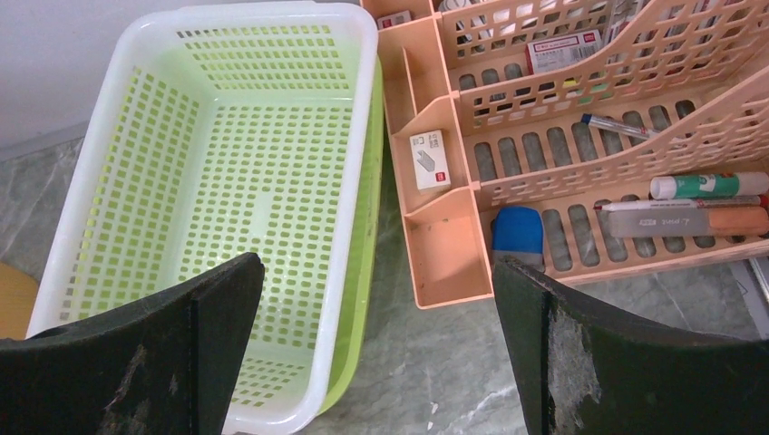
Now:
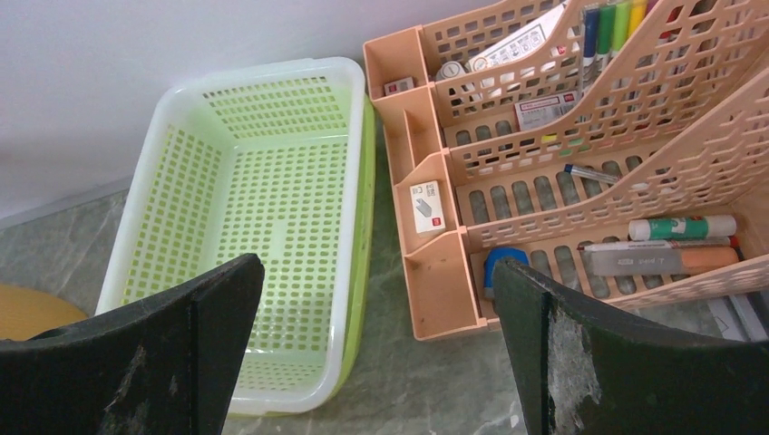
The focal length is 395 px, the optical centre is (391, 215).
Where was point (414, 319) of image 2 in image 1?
[416, 285]
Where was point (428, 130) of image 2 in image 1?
[430, 72]
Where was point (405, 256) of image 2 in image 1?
[405, 215]
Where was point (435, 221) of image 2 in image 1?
[439, 176]
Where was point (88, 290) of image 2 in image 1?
[37, 253]
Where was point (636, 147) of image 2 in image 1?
[661, 95]
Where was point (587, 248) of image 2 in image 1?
[604, 208]
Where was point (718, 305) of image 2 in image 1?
[739, 269]
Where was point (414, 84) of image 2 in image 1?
[413, 18]
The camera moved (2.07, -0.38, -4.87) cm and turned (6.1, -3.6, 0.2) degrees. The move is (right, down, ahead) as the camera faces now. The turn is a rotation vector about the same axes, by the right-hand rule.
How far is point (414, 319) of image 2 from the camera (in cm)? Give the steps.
In image 1: (416, 285)
Lens distortion: small
Corrected for the turn = (416, 285) rotated by (-6.1, 3.6, -0.2) degrees = (442, 330)
Shift in x = 442 − 414 = 28 px
Pixels from centre = 442 − 391 = 51 px
Depth = (focal length × move right − pixels from centre × move ahead) ÷ shift = (395 × 2.07 − 51 × (-4.87)) ÷ 28 = (817.65 − (-248.37)) ÷ 28 = 1066.02 ÷ 28 = 38.1 cm
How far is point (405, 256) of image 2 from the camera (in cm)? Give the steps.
In image 1: (405, 215)
Lens distortion: small
Corrected for the turn = (405, 215) rotated by (-6.1, 3.6, -0.2) degrees = (430, 257)
Shift in x = 430 − 405 = 25 px
Pixels from centre = 430 − 391 = 39 px
Depth = (focal length × move right − pixels from centre × move ahead) ÷ shift = (395 × 2.07 − 39 × (-4.87)) ÷ 25 = (817.65 − (-189.93)) ÷ 25 = 1007.58 ÷ 25 = 40.3 cm
